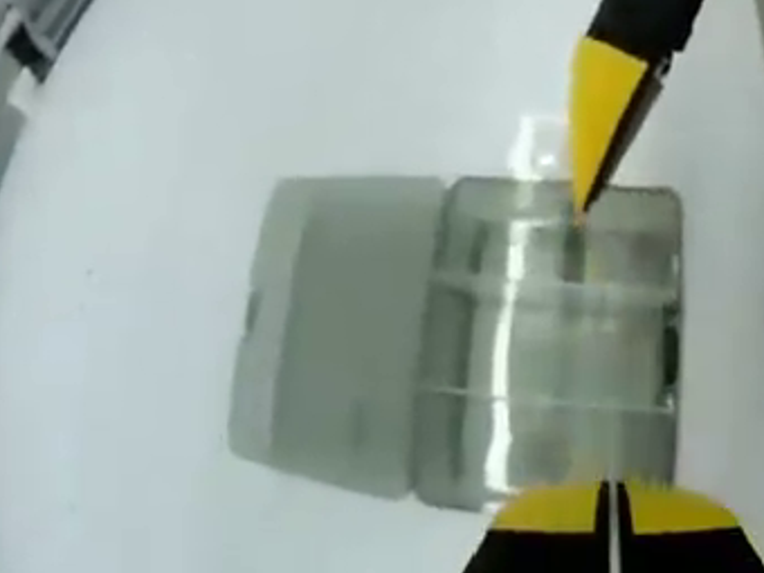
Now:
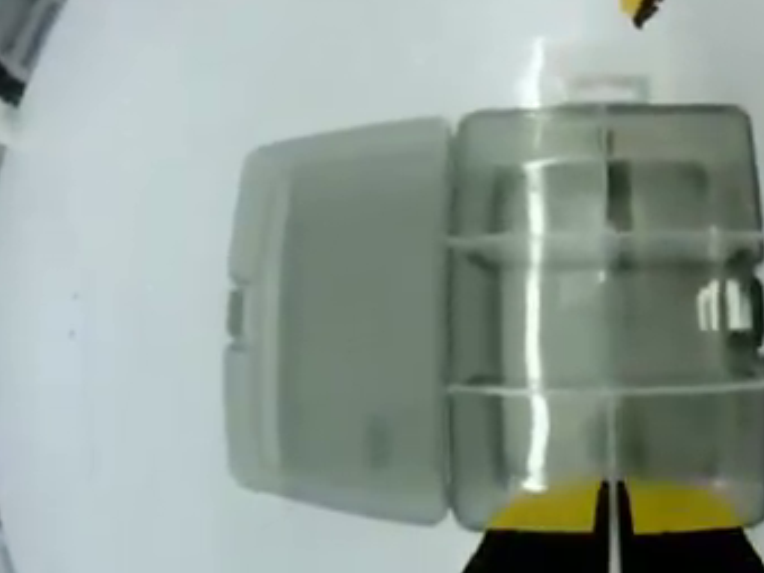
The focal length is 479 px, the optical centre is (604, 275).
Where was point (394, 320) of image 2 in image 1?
[384, 333]
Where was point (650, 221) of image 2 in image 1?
[597, 276]
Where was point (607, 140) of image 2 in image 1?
[568, 209]
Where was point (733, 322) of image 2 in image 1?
[651, 363]
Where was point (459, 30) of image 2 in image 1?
[460, 100]
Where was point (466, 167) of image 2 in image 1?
[454, 218]
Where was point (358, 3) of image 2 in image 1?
[377, 60]
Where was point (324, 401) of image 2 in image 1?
[318, 393]
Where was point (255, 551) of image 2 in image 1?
[231, 523]
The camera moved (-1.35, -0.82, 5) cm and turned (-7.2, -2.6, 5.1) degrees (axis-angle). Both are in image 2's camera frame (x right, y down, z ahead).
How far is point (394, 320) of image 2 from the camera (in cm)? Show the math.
Match in image 1: (384, 333)
Lens distortion: too large to triangulate
Depth by eye ≈ 18.6 cm
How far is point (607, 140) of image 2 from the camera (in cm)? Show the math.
Match in image 1: (568, 209)
Lens distortion: small
Corrected for the turn = (568, 209) rotated by (7.2, 2.6, -5.1) degrees = (581, 149)
Parallax in x = 581 - 607 = -26 px
Pixels from centre = 581 - 604 = -23 px
Depth = (focal length × move right - pixels from centre × move ahead) / parallax = (479 × (-1.35) - (-23) × 5) / (-26) = (-646.65 - (-115)) / (-26) = -531.65 / (-26) = 20.4 cm
